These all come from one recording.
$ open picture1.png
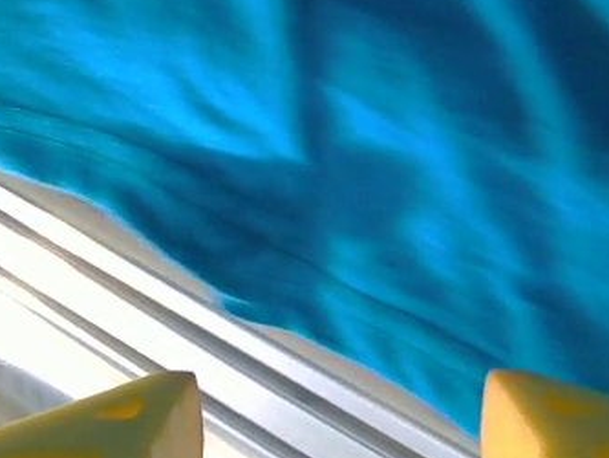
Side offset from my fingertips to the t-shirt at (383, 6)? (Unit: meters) 0.007 to the right
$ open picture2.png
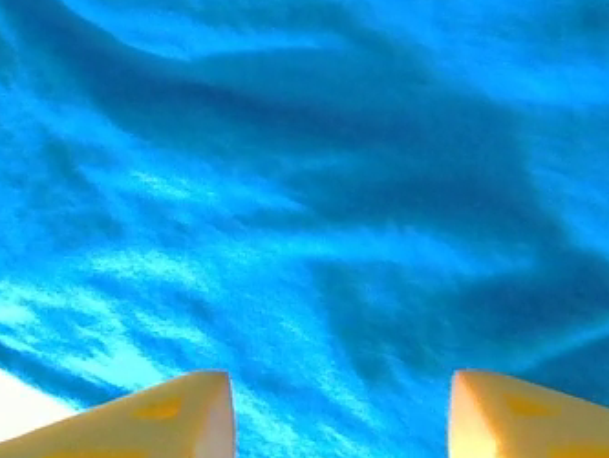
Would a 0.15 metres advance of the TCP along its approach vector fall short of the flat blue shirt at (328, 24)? No
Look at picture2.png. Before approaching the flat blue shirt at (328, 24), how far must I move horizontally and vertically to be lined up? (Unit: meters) 0.002 to the left, then 0.026 up
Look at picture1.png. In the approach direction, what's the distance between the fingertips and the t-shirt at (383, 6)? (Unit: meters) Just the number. 0.043
